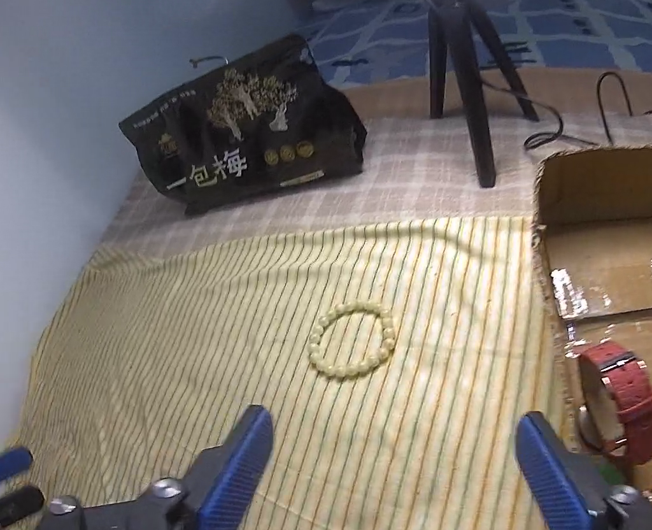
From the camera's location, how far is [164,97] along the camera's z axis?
34.7cm

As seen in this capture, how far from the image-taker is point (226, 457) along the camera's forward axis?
84 millimetres

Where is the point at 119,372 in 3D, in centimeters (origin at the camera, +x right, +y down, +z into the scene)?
(-21.0, 9.9, 34.1)

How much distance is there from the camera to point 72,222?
51.1 centimetres

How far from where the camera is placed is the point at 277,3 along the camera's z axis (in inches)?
35.89

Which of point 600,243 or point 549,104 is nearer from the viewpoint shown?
point 600,243

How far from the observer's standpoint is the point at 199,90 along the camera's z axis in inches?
13.21

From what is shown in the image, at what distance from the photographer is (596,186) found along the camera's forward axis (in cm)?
21.2

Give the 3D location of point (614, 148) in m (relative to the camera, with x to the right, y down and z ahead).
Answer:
(0.177, -0.080, 0.191)

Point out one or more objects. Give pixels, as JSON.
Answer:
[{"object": "beaded bracelet", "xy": [354, 338]}]

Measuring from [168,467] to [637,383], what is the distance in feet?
1.022

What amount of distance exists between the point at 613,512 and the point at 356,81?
23.12 inches

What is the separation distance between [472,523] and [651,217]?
0.244m

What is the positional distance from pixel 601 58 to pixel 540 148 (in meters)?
0.276

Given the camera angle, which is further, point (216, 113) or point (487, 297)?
point (216, 113)

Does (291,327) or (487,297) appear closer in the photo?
(487,297)

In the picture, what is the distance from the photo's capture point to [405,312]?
0.258m

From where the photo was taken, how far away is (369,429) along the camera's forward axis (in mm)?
218
